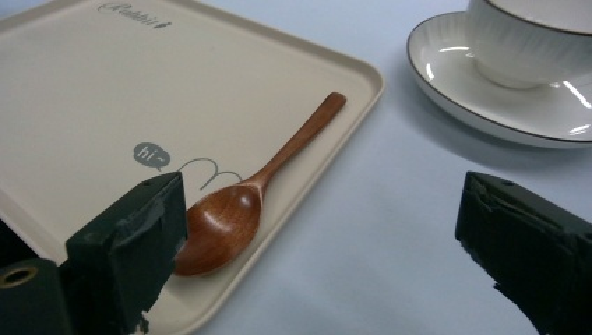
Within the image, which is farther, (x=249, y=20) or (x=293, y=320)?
(x=249, y=20)

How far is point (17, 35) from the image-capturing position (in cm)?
31.9

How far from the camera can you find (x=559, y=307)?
6.2 cm

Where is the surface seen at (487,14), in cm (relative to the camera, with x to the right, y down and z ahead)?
(14.5, -11.5, 22.7)

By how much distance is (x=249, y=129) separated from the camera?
23.9cm

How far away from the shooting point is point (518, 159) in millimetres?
228

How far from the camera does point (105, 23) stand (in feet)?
1.11

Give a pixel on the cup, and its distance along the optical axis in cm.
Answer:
(538, 34), 20.7 cm

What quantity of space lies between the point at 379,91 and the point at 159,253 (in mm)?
232

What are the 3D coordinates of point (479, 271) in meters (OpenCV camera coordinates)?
(0.107, 0.061, 0.175)

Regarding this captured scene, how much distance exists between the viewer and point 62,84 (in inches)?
10.68

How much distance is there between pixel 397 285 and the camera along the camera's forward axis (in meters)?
0.17

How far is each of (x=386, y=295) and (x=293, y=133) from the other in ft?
0.43

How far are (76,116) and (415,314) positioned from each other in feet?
0.94

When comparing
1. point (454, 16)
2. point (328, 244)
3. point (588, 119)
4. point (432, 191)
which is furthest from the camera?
point (454, 16)

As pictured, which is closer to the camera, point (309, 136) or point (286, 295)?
point (286, 295)

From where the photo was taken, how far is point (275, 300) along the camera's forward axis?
0.16 metres

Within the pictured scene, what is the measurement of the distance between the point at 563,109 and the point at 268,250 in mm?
269
